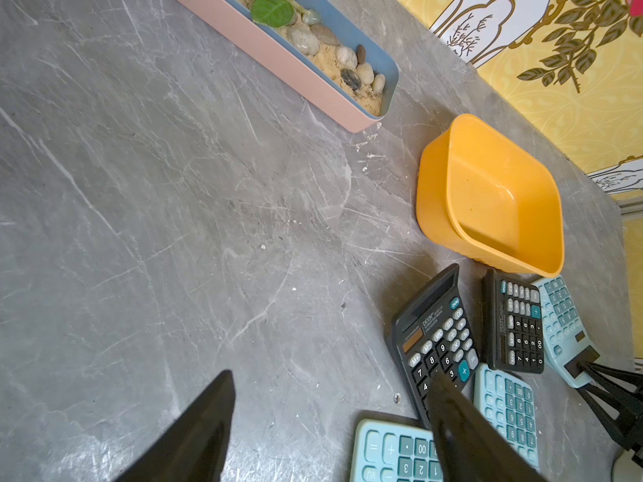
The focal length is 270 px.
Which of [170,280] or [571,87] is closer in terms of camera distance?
[170,280]

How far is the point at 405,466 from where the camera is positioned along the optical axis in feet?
0.91

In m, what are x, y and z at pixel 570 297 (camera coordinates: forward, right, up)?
(0.459, 0.432, -0.091)

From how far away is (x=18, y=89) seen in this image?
204 millimetres

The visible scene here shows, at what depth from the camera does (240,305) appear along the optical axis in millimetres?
249

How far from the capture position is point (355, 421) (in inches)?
11.00

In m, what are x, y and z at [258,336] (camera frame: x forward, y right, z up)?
(0.251, -0.058, -0.082)

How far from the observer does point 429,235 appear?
0.35 meters

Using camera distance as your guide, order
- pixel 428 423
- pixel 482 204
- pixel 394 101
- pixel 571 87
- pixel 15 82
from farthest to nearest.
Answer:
pixel 571 87, pixel 482 204, pixel 394 101, pixel 428 423, pixel 15 82

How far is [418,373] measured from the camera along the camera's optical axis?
11.62 inches

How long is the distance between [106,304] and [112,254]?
36 mm

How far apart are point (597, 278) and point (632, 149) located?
28.0cm

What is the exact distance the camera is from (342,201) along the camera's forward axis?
1.024 feet

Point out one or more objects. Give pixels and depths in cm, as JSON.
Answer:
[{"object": "clustered calculators", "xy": [436, 333], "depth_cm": 31.0}, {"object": "yellow storage box", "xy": [440, 200], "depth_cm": 31.2}, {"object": "planter tray", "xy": [315, 83], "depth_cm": 28.0}]

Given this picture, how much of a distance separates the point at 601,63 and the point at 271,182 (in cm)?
60.3

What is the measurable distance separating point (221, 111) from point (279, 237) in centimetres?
13.0

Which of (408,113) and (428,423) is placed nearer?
(428,423)

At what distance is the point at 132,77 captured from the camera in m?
0.24
